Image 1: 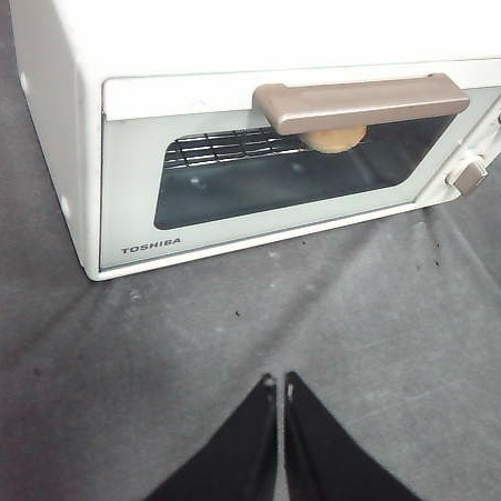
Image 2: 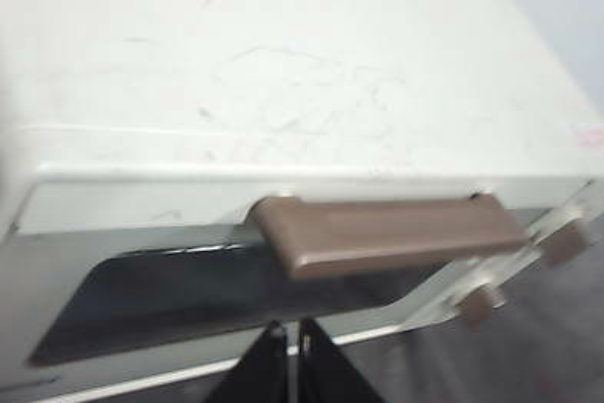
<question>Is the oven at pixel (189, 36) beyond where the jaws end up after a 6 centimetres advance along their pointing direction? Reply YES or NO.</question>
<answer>YES</answer>
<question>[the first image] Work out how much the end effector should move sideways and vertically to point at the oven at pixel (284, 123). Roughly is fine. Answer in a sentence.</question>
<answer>Getting the TCP in line with the oven at pixel (284, 123) takes 0 centimetres to the right and 5 centimetres up.</answer>
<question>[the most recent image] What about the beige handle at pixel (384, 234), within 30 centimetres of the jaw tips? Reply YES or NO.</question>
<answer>YES</answer>
